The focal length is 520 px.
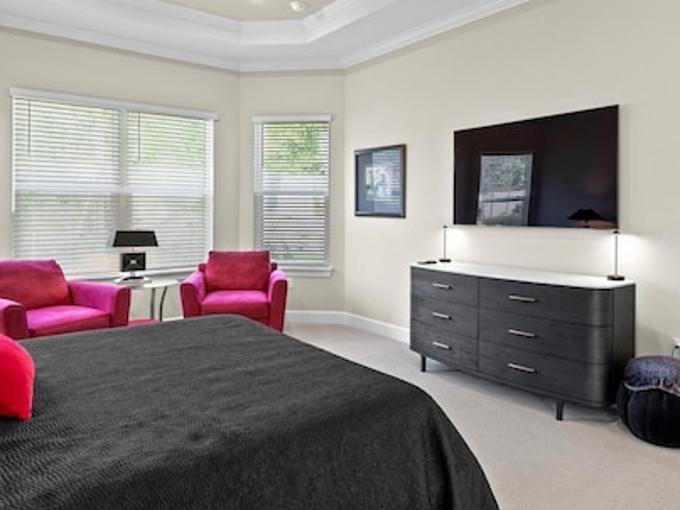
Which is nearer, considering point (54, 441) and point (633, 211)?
point (54, 441)

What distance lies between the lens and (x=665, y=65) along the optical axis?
3008mm

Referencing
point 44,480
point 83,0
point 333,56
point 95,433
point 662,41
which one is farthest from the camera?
point 333,56

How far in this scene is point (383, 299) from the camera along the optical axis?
541cm

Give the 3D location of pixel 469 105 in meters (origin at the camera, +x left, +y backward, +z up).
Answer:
(-1.11, -4.32, 1.28)

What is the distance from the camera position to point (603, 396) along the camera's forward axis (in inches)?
120

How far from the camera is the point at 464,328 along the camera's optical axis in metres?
3.80

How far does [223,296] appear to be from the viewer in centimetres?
487

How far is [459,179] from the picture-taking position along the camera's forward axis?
14.4 ft

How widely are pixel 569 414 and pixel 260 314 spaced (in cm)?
258

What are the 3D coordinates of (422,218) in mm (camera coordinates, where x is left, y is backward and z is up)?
(-791, -4889, 347)

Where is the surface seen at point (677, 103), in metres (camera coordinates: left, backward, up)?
(-2.05, -2.96, 0.92)

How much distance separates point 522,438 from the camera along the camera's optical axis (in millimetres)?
2995

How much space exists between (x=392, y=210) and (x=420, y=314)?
1371 millimetres

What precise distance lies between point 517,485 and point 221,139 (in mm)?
4672

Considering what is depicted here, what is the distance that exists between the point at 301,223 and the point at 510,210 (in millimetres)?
2644

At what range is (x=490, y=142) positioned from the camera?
13.4 feet

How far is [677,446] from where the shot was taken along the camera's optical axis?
2.76 m

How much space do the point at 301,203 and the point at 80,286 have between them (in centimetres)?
234

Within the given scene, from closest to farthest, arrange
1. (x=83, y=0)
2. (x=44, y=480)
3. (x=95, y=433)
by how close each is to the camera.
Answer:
(x=44, y=480), (x=95, y=433), (x=83, y=0)

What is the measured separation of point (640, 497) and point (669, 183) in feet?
5.96

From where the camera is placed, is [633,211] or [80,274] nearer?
[633,211]

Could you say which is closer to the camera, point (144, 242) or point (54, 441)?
point (54, 441)
